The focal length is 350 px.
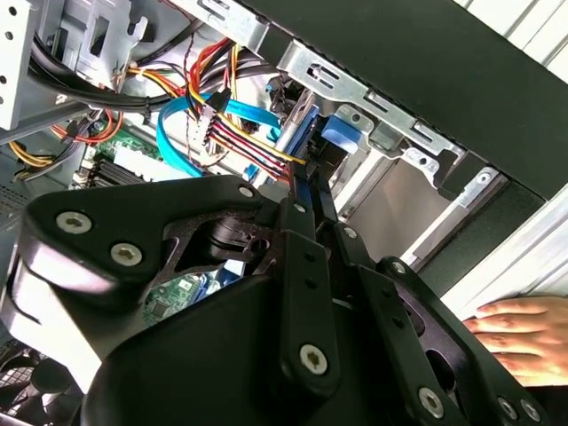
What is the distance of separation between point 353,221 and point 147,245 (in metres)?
0.273

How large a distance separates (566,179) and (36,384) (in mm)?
421

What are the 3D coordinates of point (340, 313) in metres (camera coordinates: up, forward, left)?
(-0.026, 0.091, -0.015)

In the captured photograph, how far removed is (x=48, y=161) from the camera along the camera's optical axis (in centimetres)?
29.9

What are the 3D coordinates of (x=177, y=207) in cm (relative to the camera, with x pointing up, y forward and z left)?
(0.1, 9.1, 2.7)

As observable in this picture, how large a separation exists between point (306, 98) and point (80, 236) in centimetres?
13.1

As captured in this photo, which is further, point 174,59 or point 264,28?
point 174,59

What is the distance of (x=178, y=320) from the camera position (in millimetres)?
70

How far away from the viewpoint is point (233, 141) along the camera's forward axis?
16.2 centimetres

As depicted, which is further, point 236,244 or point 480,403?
point 236,244

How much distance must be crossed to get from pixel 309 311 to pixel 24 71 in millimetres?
165

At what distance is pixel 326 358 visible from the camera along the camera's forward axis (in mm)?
66

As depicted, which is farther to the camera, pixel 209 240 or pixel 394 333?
pixel 209 240

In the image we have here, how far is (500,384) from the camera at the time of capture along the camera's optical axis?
0.084 meters

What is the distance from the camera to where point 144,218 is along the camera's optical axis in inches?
3.19

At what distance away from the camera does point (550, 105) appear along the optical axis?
125mm

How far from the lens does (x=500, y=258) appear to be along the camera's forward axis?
0.354 meters

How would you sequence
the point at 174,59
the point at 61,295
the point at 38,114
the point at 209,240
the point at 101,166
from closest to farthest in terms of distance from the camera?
the point at 61,295 < the point at 209,240 < the point at 38,114 < the point at 174,59 < the point at 101,166

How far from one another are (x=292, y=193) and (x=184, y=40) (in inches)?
8.43

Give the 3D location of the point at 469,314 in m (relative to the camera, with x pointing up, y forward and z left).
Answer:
(-0.116, 0.390, -0.210)

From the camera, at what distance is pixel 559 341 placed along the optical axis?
35.3 centimetres

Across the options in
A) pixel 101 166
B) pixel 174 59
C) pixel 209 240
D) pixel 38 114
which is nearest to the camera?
pixel 209 240

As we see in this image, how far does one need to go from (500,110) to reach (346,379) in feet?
0.368
